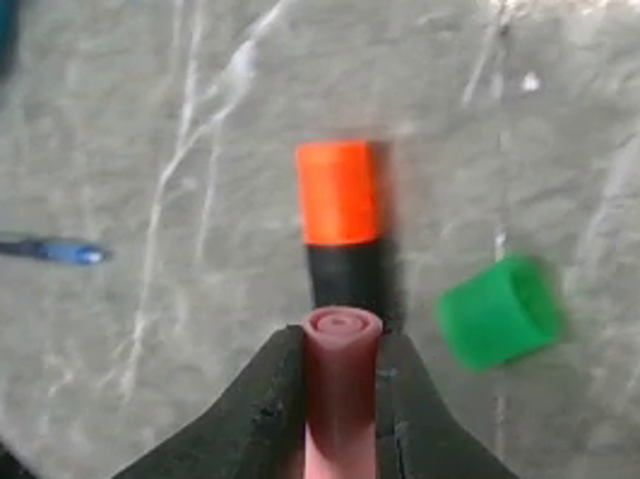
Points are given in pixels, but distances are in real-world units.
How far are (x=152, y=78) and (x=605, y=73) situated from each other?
0.197 m

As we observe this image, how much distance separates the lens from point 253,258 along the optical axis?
14.07 inches

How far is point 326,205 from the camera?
304mm

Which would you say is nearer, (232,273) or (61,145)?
(232,273)

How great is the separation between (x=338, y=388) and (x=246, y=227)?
22.0 cm

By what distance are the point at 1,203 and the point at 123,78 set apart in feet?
0.411

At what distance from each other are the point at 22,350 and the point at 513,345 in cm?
30.2

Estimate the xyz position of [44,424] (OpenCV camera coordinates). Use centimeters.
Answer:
(-13.8, 9.3, 48.4)

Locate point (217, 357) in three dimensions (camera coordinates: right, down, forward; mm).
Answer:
(-40, 47, 379)

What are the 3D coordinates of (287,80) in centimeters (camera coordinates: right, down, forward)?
(-1.1, -5.5, 33.3)

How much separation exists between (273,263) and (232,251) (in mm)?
22

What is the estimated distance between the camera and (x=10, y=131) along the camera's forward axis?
0.465 meters

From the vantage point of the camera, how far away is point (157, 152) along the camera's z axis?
389mm

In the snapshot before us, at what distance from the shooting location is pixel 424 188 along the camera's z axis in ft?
0.975

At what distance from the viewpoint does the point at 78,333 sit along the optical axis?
1.475 feet

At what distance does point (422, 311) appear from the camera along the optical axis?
0.999ft

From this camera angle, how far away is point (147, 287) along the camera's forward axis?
406 mm

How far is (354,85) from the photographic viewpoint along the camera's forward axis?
31.1 cm

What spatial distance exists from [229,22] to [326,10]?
0.048 meters
